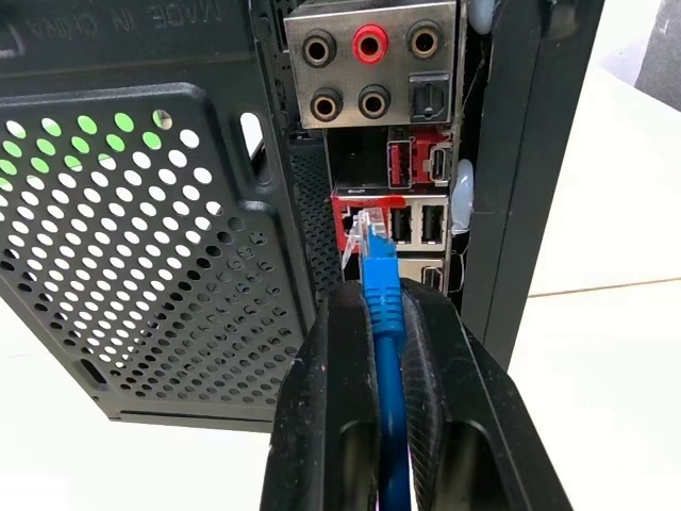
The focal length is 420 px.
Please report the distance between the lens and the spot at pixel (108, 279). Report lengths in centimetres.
15.1 cm.
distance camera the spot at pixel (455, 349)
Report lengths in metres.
0.067 m.
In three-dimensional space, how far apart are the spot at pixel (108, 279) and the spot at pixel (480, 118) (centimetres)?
13.5 cm.
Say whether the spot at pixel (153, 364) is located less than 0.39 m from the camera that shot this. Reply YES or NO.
YES.
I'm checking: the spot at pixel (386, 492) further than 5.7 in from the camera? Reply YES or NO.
NO.
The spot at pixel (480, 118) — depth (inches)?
4.3 in.
